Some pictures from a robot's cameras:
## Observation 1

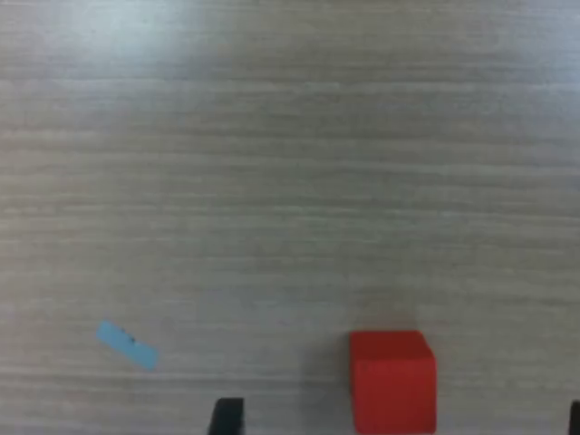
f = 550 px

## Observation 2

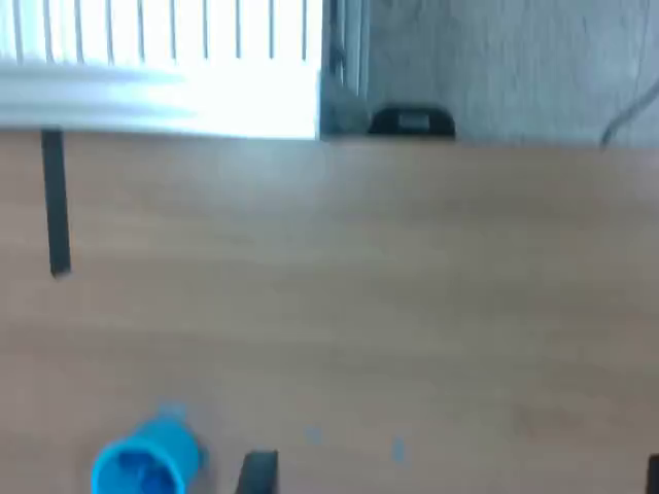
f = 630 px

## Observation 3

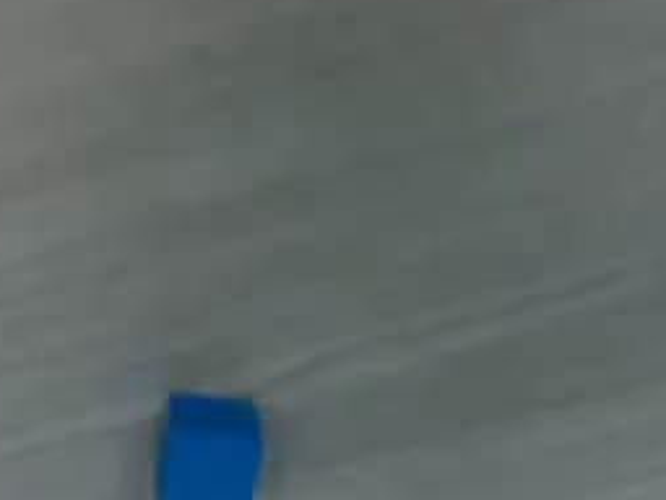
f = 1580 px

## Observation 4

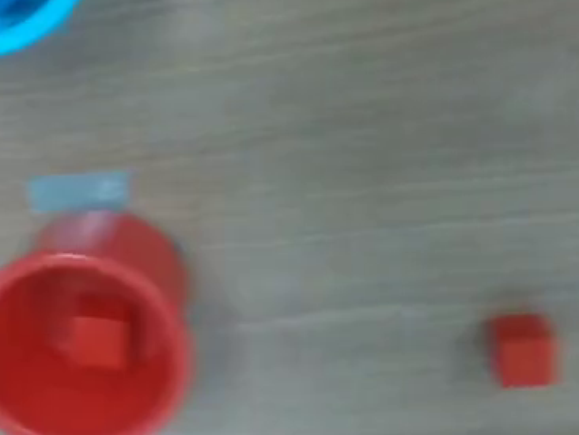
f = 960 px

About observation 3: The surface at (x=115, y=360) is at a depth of 442 millimeters.
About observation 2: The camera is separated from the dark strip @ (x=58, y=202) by 678 millimeters.
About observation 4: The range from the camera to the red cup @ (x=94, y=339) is 439 millimeters.
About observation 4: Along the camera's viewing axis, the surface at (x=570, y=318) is 467 millimeters out.
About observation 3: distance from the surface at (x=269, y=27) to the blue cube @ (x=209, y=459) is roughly 116 millimeters
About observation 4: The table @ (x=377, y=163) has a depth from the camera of 436 millimeters.
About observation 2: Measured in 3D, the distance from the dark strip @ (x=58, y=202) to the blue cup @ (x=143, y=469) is 309 millimeters.
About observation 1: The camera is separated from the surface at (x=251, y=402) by 203 millimeters.
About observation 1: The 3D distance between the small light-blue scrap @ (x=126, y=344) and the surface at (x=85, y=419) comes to 33 millimeters.
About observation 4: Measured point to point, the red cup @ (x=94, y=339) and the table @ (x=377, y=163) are 152 millimeters apart.
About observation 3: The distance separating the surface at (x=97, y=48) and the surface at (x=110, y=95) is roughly 13 millimeters.
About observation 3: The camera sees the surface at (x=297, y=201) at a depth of 437 millimeters.
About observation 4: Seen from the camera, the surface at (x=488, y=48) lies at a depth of 417 millimeters.
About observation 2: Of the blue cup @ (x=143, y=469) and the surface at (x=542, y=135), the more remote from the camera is the surface at (x=542, y=135).
